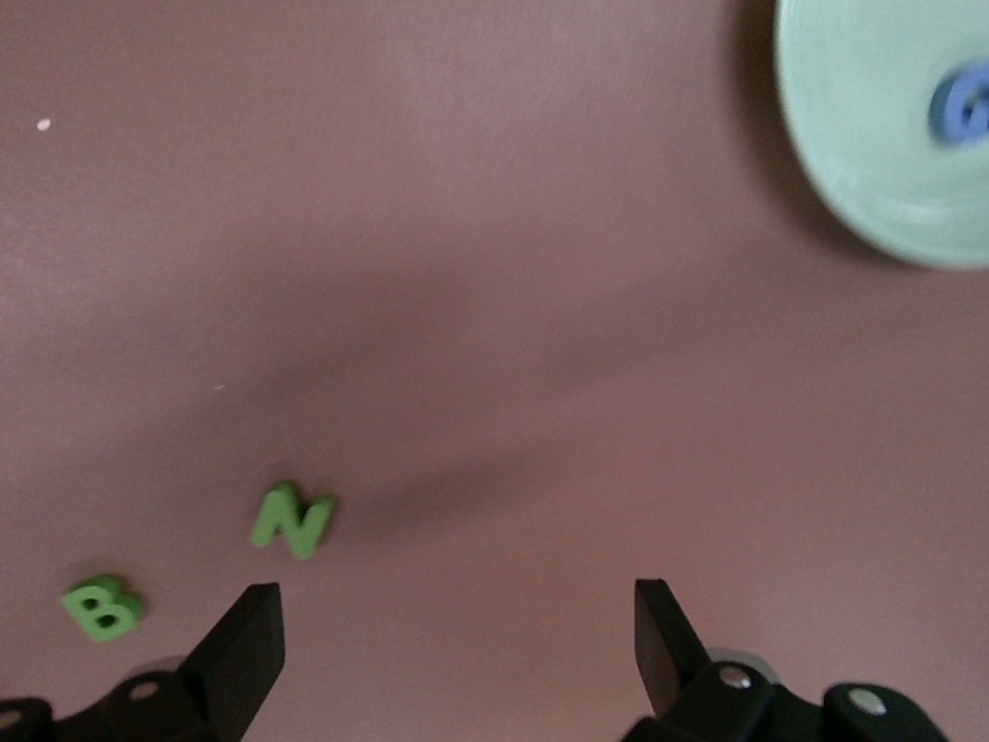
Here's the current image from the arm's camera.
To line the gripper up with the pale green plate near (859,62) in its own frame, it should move 159mm to the right and 176mm up.
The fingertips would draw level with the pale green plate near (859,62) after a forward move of 96mm.
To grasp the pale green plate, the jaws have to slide right.
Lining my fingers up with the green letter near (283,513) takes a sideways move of 89mm to the left.
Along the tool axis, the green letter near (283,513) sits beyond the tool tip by 115mm.
